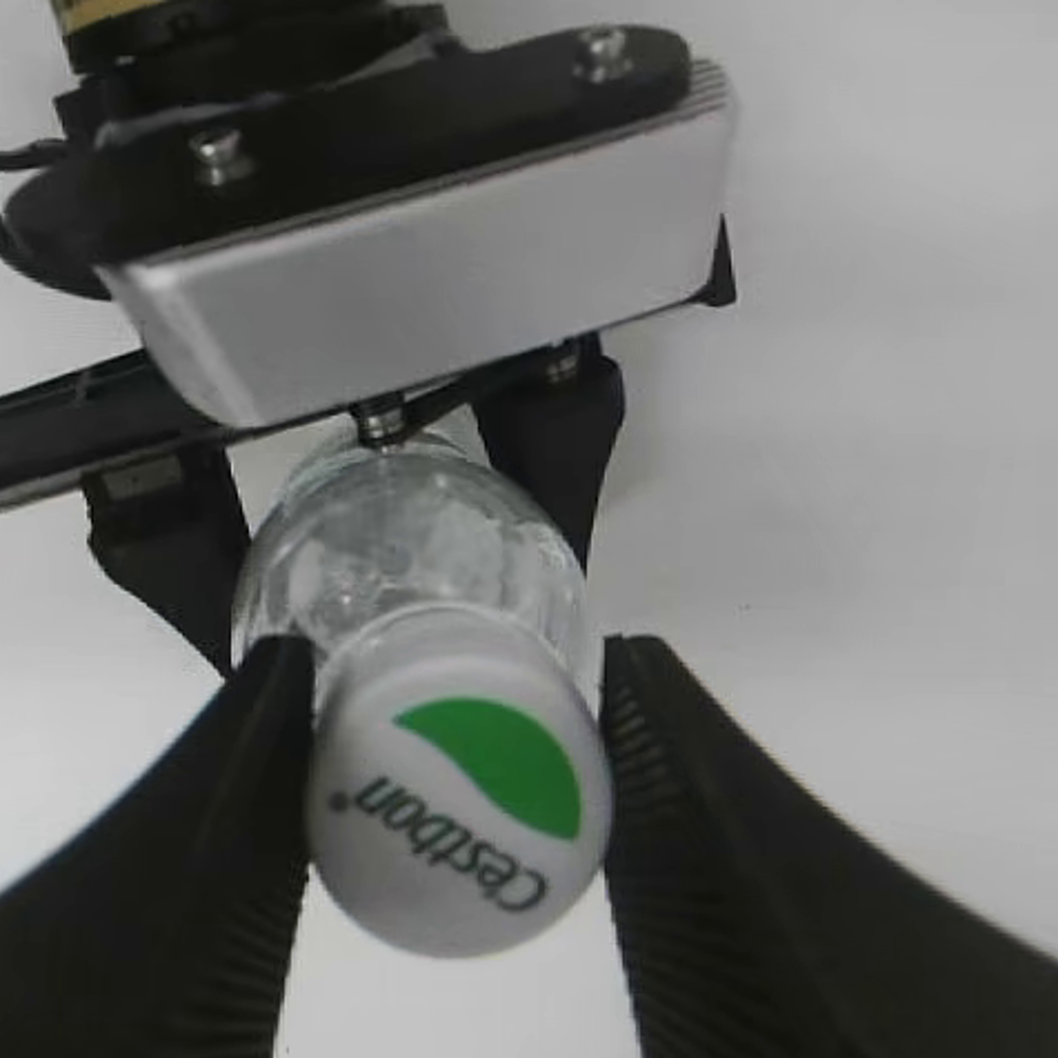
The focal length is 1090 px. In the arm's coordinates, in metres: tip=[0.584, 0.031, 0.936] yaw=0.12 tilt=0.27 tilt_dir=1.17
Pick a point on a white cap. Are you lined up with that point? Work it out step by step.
White cap: pixel (461, 812)
Spot straight below the gripper: (461, 721)
Gap right in the picture ≈ -0.001 m
Gap up in the picture ≈ -0.004 m
Picture right, in the arm's axes = (cos(yaw), sin(yaw)) = (cos(0.12), sin(0.12)) = (0.993, 0.120)
Picture up, in the arm's axes = (-sin(yaw), cos(yaw)) = (-0.120, 0.993)
Move = gap right * picture right + gap up * picture up = -0.001 * (0.993, 0.120) + (-0.004) * (-0.120, 0.993) = (-0.001, -0.004) m
Target = tip + move = (0.584, 0.031) + (-0.001, -0.004) = (0.583, 0.027) m
Distance to move = sqrt((-0.001)^2 + (-0.004)^2) = 0.004 m
Lined up (within 0.02 m)? 0.004 < 0.02, so yes
